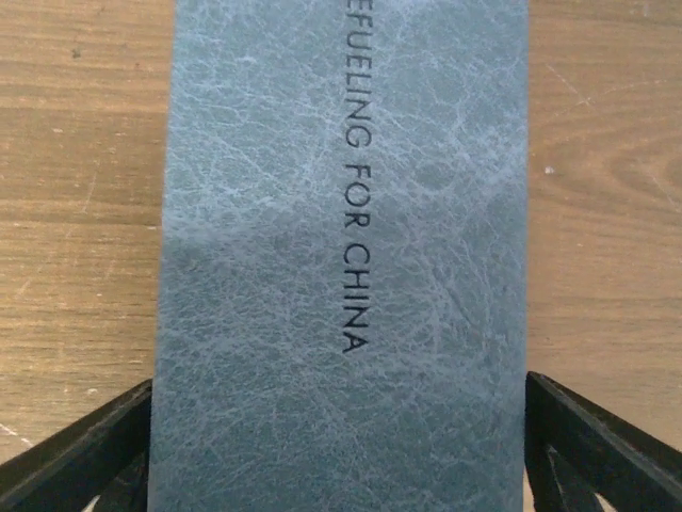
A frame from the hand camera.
The spot at column 232, row 180 appears at a camera distance of 6.8 centimeters.
The spot at column 371, row 328 appears at a camera distance of 6.8 centimeters.
The spot at column 531, row 163 appears at a camera distance of 11.3 centimeters.
The spot at column 658, row 308 appears at a camera distance of 11.4 centimeters.
